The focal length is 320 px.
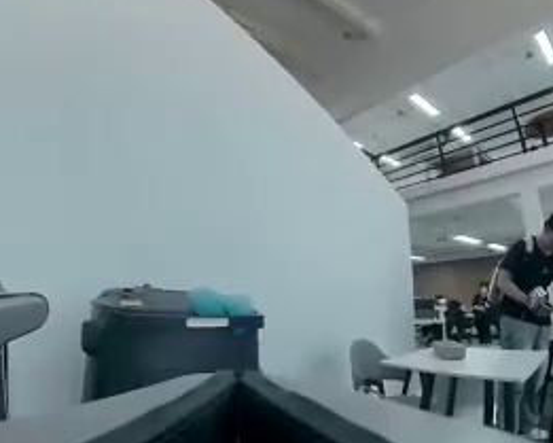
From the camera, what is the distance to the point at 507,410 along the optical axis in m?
1.45

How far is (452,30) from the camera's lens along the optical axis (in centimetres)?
453.0

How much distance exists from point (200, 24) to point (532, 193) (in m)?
4.39

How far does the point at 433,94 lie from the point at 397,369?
556.7 cm

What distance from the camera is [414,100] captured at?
19.507 feet

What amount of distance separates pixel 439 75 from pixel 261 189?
16.621ft

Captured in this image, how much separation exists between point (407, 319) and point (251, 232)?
6.310 ft

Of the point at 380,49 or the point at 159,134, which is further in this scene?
the point at 380,49

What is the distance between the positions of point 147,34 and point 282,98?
3.596 feet

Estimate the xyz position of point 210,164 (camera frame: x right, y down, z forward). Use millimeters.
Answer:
(-382, -337, 1834)

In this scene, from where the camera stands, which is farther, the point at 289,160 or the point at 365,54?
the point at 365,54

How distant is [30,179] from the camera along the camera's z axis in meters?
1.22

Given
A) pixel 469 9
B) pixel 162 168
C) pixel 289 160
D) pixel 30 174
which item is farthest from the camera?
pixel 469 9

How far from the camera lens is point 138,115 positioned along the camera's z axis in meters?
1.60

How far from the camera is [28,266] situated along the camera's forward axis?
45.69 inches

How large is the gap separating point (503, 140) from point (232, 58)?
171.79 inches

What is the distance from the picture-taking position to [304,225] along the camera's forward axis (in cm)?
223.0

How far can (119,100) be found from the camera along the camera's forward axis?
155.2cm

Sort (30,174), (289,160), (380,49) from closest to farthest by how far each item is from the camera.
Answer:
(30,174) < (289,160) < (380,49)

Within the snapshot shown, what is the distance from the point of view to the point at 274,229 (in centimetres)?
204.9

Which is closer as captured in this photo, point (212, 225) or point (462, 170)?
point (212, 225)

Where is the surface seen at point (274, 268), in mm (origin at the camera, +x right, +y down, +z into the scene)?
(-11, 291, 1989)

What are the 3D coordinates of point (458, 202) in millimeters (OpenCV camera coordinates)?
(2731, -270, 4543)
